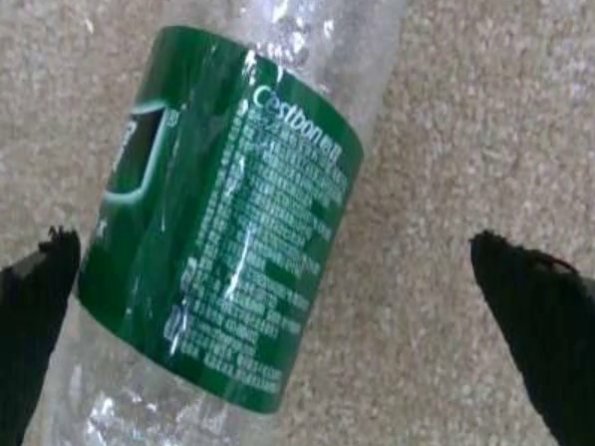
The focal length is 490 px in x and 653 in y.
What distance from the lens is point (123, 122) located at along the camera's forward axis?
16.2 centimetres

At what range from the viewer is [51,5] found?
0.16 metres

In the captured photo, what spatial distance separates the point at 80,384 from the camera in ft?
0.35

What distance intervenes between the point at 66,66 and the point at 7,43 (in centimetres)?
2.2

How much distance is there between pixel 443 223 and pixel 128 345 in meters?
0.11

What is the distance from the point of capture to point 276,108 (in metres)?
0.11

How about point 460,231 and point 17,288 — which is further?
point 460,231

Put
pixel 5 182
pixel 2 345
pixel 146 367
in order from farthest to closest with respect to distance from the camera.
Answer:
pixel 5 182
pixel 146 367
pixel 2 345

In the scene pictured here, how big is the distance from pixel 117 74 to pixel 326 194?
0.09 m

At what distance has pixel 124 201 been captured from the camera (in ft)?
0.35

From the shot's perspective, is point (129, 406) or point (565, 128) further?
point (565, 128)

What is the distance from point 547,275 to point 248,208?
0.202 feet

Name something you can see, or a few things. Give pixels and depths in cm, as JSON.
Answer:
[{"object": "green label", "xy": [229, 210], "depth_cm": 10.4}]

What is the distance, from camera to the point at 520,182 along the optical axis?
0.551ft

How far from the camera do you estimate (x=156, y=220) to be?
10.4 cm

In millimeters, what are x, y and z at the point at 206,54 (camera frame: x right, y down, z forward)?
(-20, -28, 107)

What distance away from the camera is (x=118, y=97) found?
0.16m

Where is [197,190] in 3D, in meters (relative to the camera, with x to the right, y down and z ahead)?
(-0.022, -0.005, 0.104)
